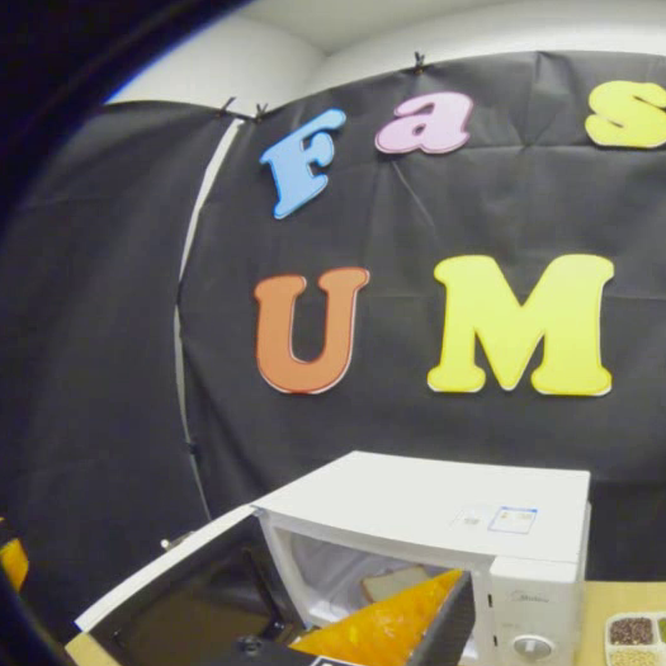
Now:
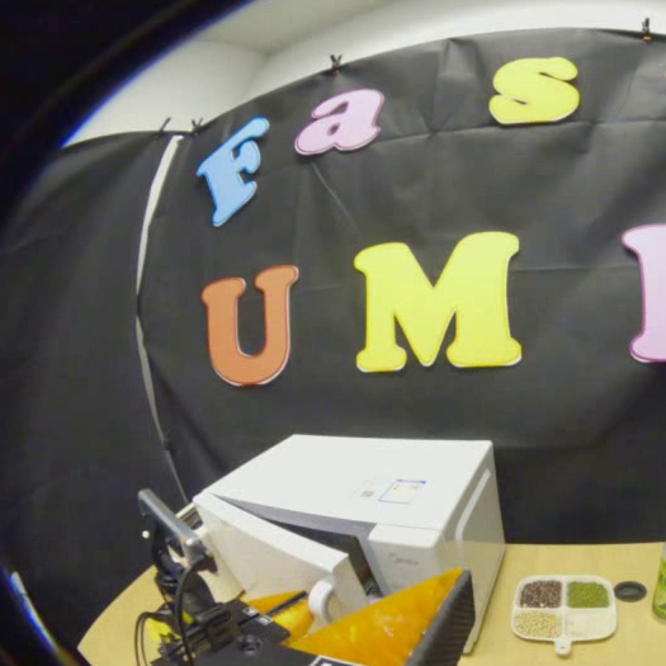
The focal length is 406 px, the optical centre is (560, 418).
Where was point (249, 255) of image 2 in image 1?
[313, 253]
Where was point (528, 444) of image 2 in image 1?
[610, 478]
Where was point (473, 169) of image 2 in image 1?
[566, 188]
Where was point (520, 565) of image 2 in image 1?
[606, 601]
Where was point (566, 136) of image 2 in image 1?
[660, 164]
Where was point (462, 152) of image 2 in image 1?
[555, 169]
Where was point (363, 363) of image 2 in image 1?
[435, 381]
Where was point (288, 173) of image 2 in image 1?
[365, 170]
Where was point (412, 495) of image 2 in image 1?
[527, 525]
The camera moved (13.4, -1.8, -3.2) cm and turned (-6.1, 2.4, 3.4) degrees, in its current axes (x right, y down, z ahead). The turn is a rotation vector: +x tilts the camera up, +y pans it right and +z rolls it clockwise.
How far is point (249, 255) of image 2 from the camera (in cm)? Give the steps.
Same point in image 1: (313, 253)
Lens distortion: too large to triangulate
Estimated depth ≈ 67.2 cm
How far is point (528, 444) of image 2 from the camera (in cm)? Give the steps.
Same point in image 1: (610, 478)
Lens distortion: too large to triangulate
Estimated depth ≈ 81.4 cm
